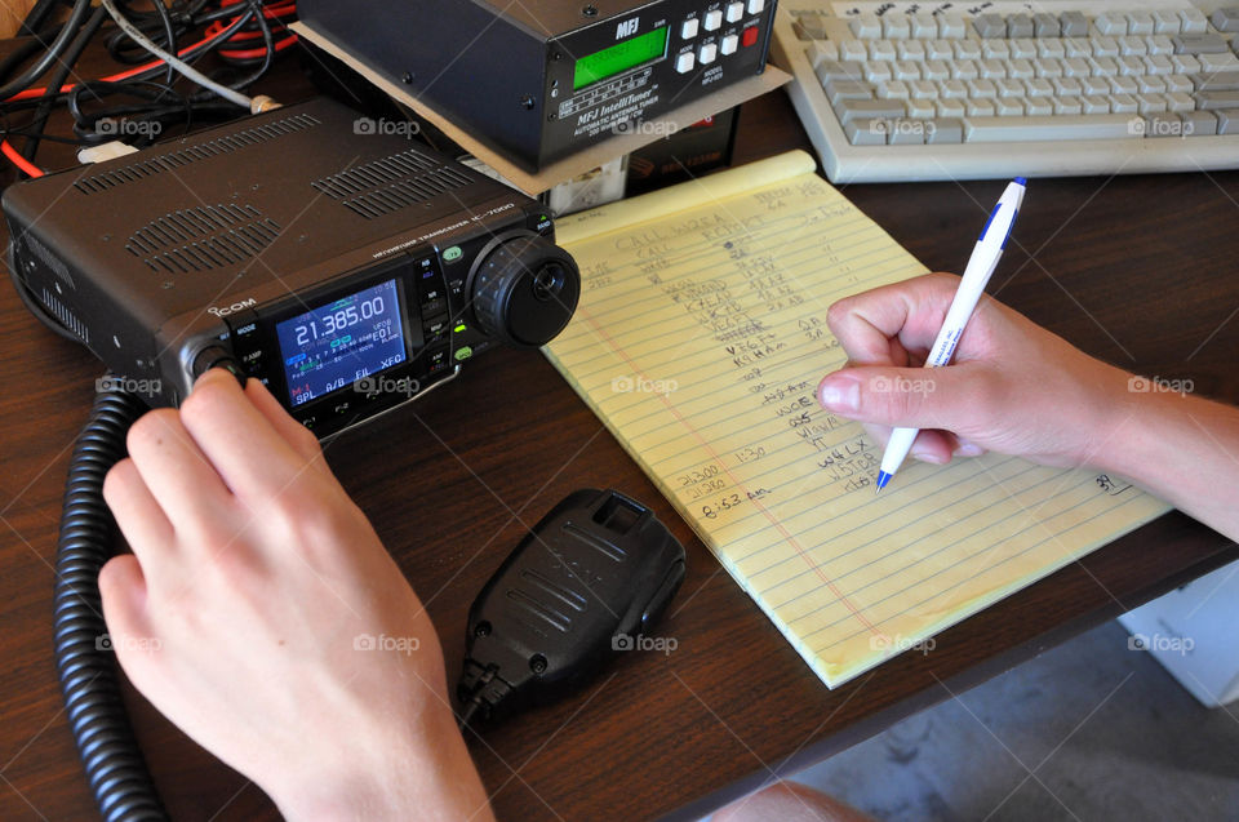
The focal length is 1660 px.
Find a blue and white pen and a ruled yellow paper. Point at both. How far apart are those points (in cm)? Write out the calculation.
Blue and white pen: pixel (960, 309), depth ≈ 76.2 cm
Ruled yellow paper: pixel (767, 441), depth ≈ 77.9 cm
Difference in the image plane ≈ 10.7 cm
Depth difference = 77.9 − 76.2 = 1.7 cm
Total distance = √(difference in the image plane² + depth difference²) = √(10.7² + 1.7²) = 10.8 cm
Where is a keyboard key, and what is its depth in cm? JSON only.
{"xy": [1046, 128], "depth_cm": 95.1}
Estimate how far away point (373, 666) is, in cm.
61.3
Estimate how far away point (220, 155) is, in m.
0.771
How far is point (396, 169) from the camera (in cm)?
76.8
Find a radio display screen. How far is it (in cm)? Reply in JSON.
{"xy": [341, 342], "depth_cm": 70.5}
